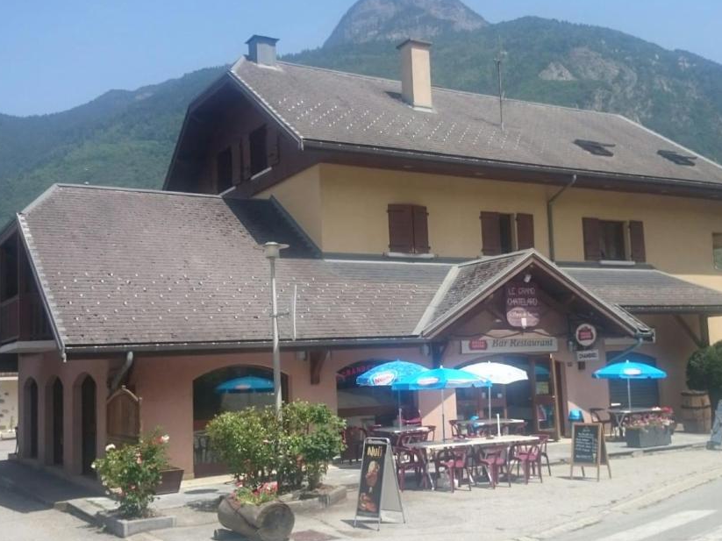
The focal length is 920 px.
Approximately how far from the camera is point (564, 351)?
71.3 ft

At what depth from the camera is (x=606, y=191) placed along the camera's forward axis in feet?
86.6

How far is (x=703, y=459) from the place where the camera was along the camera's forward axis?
757 inches

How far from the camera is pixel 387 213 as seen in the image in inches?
891

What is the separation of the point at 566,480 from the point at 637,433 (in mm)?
4402

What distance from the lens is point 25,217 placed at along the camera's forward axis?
18641 millimetres

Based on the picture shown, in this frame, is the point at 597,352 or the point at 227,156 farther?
the point at 227,156

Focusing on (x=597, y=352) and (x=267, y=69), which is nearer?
(x=597, y=352)

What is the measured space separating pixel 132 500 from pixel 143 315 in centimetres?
430

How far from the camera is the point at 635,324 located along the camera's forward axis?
69.1 ft

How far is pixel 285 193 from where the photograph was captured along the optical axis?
2323cm

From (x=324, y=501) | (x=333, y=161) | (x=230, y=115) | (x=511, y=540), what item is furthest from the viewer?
(x=230, y=115)

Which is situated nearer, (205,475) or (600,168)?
(205,475)

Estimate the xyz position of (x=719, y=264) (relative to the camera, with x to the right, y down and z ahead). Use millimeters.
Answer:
(28965, -495, 73486)

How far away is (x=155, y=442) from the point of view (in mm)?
13561

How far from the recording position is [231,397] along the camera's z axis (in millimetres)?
18204

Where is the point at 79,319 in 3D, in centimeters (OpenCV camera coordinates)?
(-476, 83, 1579)

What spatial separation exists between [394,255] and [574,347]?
4.82 meters

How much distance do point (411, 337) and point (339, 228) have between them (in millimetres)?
4010

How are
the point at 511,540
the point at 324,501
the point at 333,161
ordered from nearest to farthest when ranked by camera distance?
the point at 511,540 → the point at 324,501 → the point at 333,161

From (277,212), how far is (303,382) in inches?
236

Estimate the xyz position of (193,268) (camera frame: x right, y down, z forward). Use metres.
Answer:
(-3.40, -0.04, 18.86)

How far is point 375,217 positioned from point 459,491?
857 centimetres
